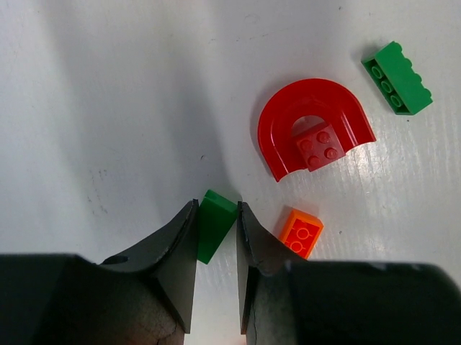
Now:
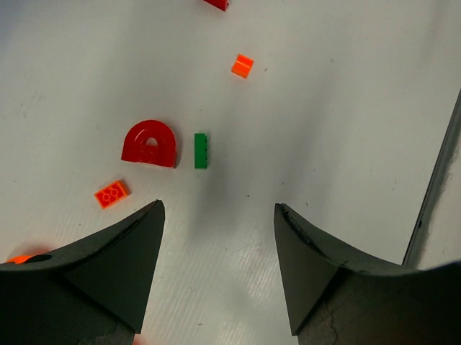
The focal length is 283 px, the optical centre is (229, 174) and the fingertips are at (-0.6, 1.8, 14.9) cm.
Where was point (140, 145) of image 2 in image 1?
[291, 141]
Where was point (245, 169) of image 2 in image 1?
out of view
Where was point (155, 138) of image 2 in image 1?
[310, 112]
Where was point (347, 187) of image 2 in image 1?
out of view
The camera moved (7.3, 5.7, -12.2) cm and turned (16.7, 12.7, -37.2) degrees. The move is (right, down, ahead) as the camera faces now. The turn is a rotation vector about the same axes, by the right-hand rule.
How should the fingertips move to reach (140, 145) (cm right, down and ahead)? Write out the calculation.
Same point in image 1: (291, 141)
Lens distortion: small
Corrected for the turn = (291, 141) rotated by (-16.7, -12.7, 37.2) degrees = (213, 243)
Shift in y = 243 - 145 = 98 px
Pixels from centre = 243 - 174 = 69 px
Depth = (focal length × move down - pixels from centre × move ahead) / shift = (283 × 5.7 - 69 × (-12.2)) / 98 = (1613.1 - (-841.8)) / 98 = 2454.9 / 98 = 25.1 cm
Right of the camera = (x - centre x) × depth / focal length = (140 - 229) × 25.1 / 283 = -7.9 cm
Down from the camera = (y - centre y) × depth / focal length = (145 - 174) × 25.1 / 283 = -2.6 cm
Offset = (right, down, depth) - fingertips = (-7.9, -2.6, 25.1) - (-0.6, 1.8, 14.9) = (-7.3, -4.4, 10.2) cm
If I closed now, would that point be between the fingertips? no
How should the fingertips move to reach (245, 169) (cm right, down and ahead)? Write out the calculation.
Same point in image 1: out of view, so can't triangulate
Depth by eye ≈ 26.8 cm
Right of the camera = (x - centre x) × depth / focal length = (245 - 229) × 26.8 / 283 = 1.5 cm
Down from the camera = (y - centre y) × depth / focal length = (169 - 174) × 26.8 / 283 = -0.5 cm
Offset = (right, down, depth) - fingertips = (1.5, -0.5, 26.8) - (-0.6, 1.8, 14.9) = (2.1, -2.3, 11.9) cm
If I closed now, would that point be between the fingertips? no
